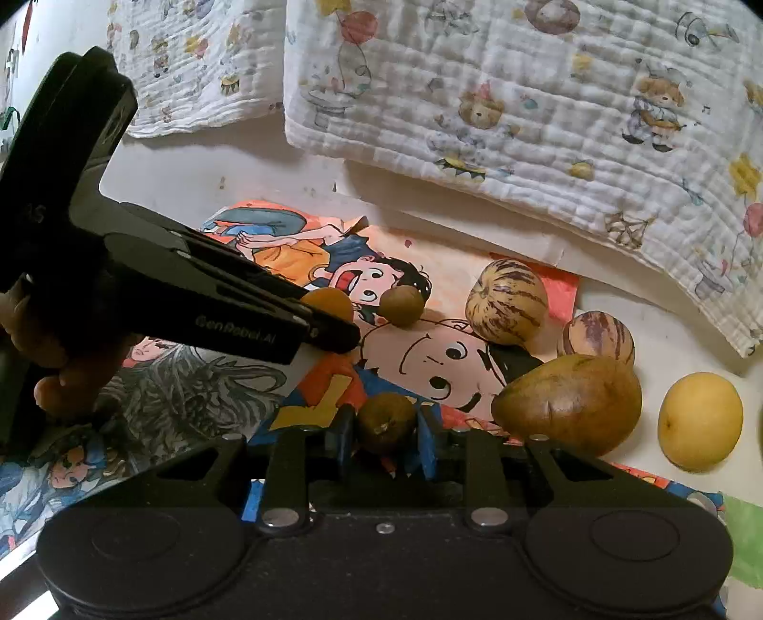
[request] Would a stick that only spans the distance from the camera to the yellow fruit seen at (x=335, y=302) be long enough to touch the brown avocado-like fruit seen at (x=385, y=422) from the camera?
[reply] Yes
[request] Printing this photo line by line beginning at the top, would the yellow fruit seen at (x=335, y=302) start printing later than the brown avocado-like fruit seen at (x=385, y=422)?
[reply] No
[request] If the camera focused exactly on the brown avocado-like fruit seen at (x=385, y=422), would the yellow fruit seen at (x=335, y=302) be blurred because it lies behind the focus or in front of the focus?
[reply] Behind the focus
